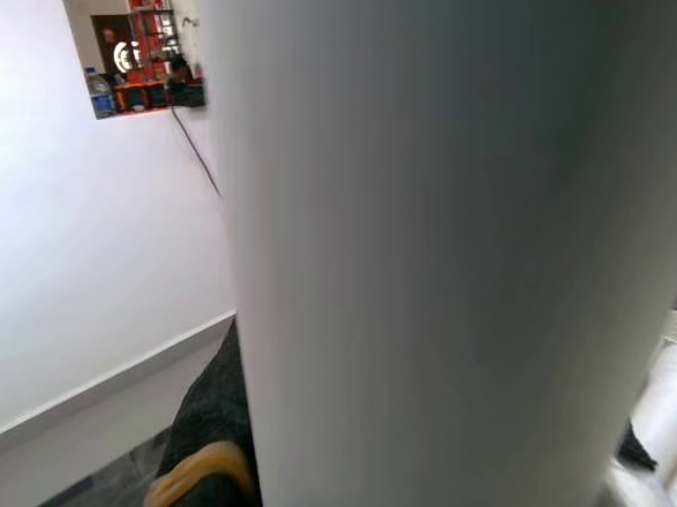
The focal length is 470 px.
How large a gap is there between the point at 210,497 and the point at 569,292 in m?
0.052

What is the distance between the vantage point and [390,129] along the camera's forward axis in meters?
0.047

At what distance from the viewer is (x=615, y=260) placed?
52mm

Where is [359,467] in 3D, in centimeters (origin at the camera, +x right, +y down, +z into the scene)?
(0.3, 2.9, 6.3)

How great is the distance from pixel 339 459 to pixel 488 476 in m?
0.020

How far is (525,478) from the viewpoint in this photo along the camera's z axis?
0.206 ft

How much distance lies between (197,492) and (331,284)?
0.034 m

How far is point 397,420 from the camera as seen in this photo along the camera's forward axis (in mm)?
60

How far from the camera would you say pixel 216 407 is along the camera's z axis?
0.229 feet

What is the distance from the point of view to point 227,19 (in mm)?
50

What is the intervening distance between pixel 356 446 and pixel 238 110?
0.045 meters

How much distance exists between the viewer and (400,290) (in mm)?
53

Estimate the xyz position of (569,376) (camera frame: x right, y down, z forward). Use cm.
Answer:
(2.8, 1.5, 5.7)

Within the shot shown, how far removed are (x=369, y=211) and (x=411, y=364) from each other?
0.064 ft

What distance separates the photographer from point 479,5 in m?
0.042

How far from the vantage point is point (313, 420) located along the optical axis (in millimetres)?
63

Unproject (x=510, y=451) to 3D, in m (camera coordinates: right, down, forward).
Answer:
(0.022, 0.025, 0.061)

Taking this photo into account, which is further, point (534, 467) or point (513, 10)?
point (534, 467)
